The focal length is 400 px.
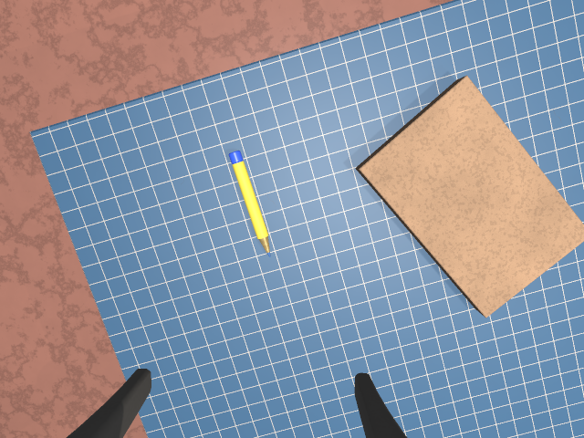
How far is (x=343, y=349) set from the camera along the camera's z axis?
428mm

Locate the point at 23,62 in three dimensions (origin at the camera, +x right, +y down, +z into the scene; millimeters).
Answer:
(-730, -425, 1100)

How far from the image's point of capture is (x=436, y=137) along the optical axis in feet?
1.210

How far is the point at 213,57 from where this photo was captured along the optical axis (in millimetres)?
1097

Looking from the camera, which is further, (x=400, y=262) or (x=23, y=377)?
(x=23, y=377)

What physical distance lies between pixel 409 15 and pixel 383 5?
0.805 metres

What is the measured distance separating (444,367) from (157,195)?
1.145 ft

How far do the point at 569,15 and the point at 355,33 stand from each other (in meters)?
0.200

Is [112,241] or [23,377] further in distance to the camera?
[23,377]

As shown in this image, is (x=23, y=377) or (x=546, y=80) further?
(x=23, y=377)

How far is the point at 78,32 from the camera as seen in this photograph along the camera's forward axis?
3.568 feet

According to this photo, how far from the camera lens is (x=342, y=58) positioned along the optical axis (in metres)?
0.383

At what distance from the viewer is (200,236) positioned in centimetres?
41.0

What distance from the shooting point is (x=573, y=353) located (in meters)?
0.429

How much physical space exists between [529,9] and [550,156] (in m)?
0.139

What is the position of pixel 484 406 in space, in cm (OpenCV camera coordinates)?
(20.8, 20.3, 43.8)

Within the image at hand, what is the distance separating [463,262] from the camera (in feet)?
1.270

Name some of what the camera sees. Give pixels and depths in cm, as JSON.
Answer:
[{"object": "marker", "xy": [250, 199], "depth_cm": 39.2}, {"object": "box", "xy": [473, 197], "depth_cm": 37.7}]
